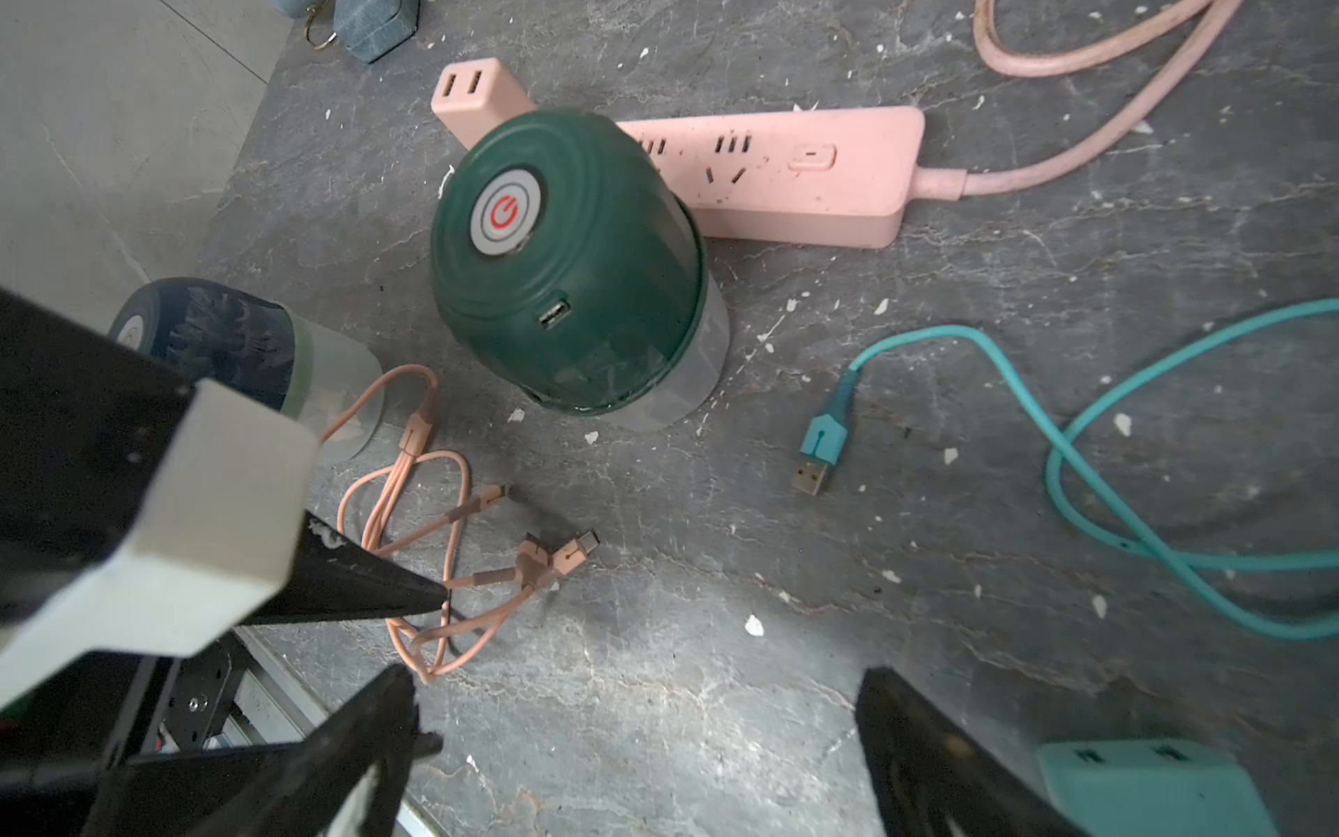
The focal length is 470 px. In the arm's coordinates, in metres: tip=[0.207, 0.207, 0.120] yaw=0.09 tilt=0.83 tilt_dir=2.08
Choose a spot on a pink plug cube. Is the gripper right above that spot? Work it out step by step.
Pink plug cube: pixel (473, 91)
Where the gripper would land: (757, 625)
Offset right in the picture ≈ -0.107 m
Offset up in the picture ≈ 0.226 m
Picture right, in the arm's axes = (cos(yaw), sin(yaw)) = (cos(0.09), sin(0.09)) = (0.996, 0.090)
Picture up, in the arm's axes = (-sin(yaw), cos(yaw)) = (-0.090, 0.996)
Move = offset right × picture right + offset up × picture up = -0.107 × (0.996, 0.090) + 0.226 × (-0.090, 0.996) = (-0.127, 0.215) m
New position = tip + move = (0.207, 0.207) + (-0.127, 0.215) = (0.080, 0.422) m
Length of the move = √((-0.127)² + 0.215²) = 0.250 m
Lined up (within 0.02 m)? 0.250 ≥ 0.02, so no
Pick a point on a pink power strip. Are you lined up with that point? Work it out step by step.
Pink power strip: pixel (782, 175)
Where the gripper would land: (757, 625)
Offset right in the picture ≈ 0.027 m
Offset up in the picture ≈ 0.168 m
Picture right, in the arm's axes = (cos(yaw), sin(yaw)) = (cos(0.09), sin(0.09)) = (0.996, 0.090)
Picture up, in the arm's axes = (-sin(yaw), cos(yaw)) = (-0.090, 0.996)
Move = offset right × picture right + offset up × picture up = 0.027 × (0.996, 0.090) + 0.168 × (-0.090, 0.996) = (0.012, 0.170) m
New position = tip + move = (0.207, 0.207) + (0.012, 0.170) = (0.219, 0.377) m
Length of the move = √(0.012² + 0.170²) = 0.170 m
Lined up (within 0.02 m)? 0.170 ≥ 0.02, so no
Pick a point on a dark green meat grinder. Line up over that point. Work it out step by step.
Dark green meat grinder: pixel (571, 268)
Where the gripper would land: (757, 625)
Offset right in the picture ≈ -0.021 m
Offset up in the picture ≈ 0.092 m
Picture right, in the arm's axes = (cos(yaw), sin(yaw)) = (cos(0.09), sin(0.09)) = (0.996, 0.090)
Picture up, in the arm's axes = (-sin(yaw), cos(yaw)) = (-0.090, 0.996)
Move = offset right × picture right + offset up × picture up = -0.021 × (0.996, 0.090) + 0.092 × (-0.090, 0.996) = (-0.029, 0.090) m
New position = tip + move = (0.207, 0.207) + (-0.029, 0.090) = (0.178, 0.297) m
Length of the move = √((-0.029)² + 0.090²) = 0.095 m
Lined up already (within 0.02 m)? 0.095 ≥ 0.02, so no
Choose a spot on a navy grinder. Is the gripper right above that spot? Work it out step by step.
Navy grinder: pixel (210, 342)
Where the gripper would land: (757, 625)
Offset right in the picture ≈ -0.236 m
Offset up in the picture ≈ 0.117 m
Picture right, in the arm's axes = (cos(yaw), sin(yaw)) = (cos(0.09), sin(0.09)) = (0.996, 0.090)
Picture up, in the arm's axes = (-sin(yaw), cos(yaw)) = (-0.090, 0.996)
Move = offset right × picture right + offset up × picture up = -0.236 × (0.996, 0.090) + 0.117 × (-0.090, 0.996) = (-0.246, 0.095) m
New position = tip + move = (0.207, 0.207) + (-0.246, 0.095) = (-0.039, 0.302) m
Length of the move = √((-0.246)² + 0.095²) = 0.264 m
Lined up (within 0.02 m)? 0.264 ≥ 0.02, so no
